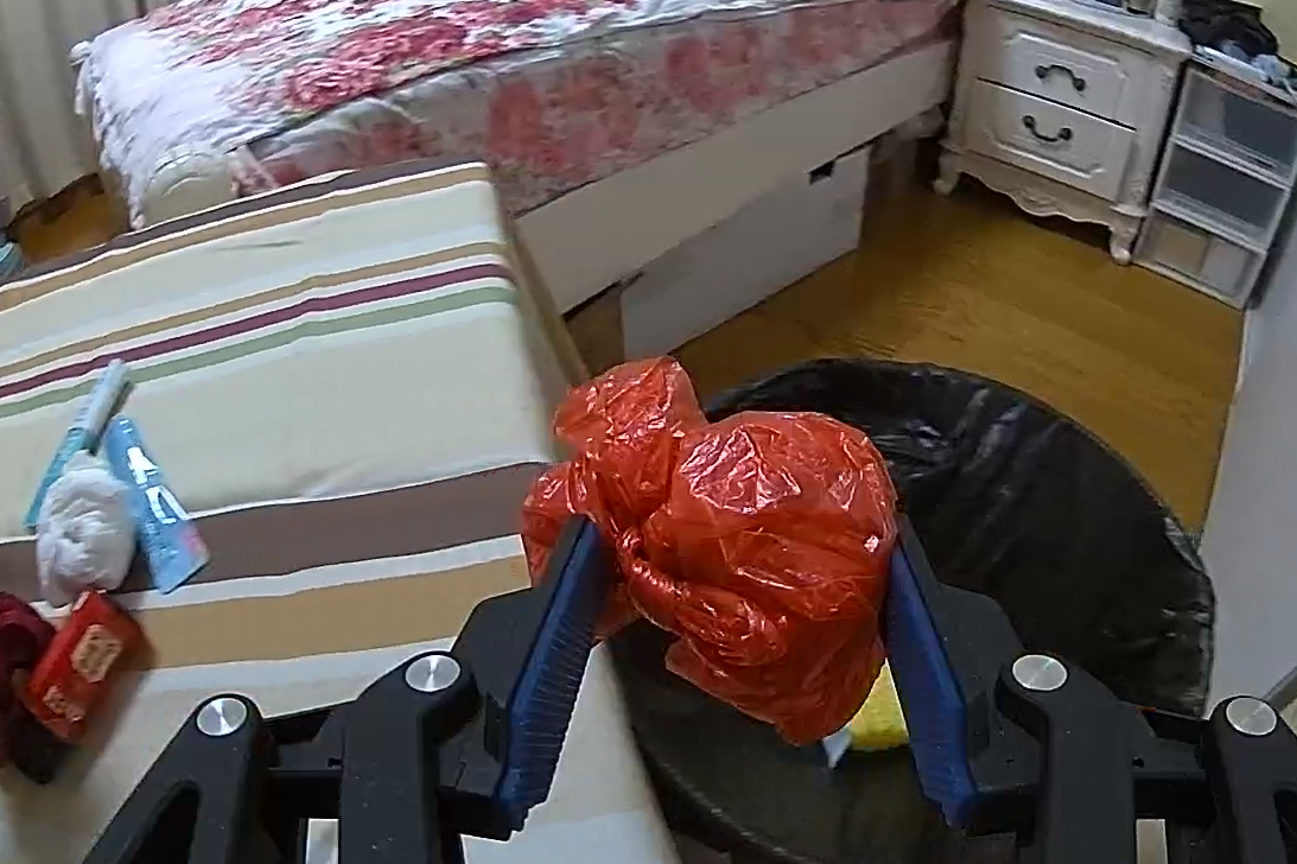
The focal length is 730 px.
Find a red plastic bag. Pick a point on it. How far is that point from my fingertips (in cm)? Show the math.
Where the fingertips would meet: pixel (746, 554), depth ≈ 12.9 cm
Red plastic bag: pixel (754, 527), depth ≈ 10.6 cm
Forward = object depth − fingertip depth = 10.6 − 12.9 = -2.3 cm
Right of the fingertips ≈ 0.1 cm
Down from the fingertips ≈ -1.1 cm
Distance = √(forward² + right² + down²) = √((-2.3)² + 0.1² + (-1.1)²) = 2.6 cm
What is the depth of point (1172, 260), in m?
1.545
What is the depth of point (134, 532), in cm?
18.4
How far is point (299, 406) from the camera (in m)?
0.249
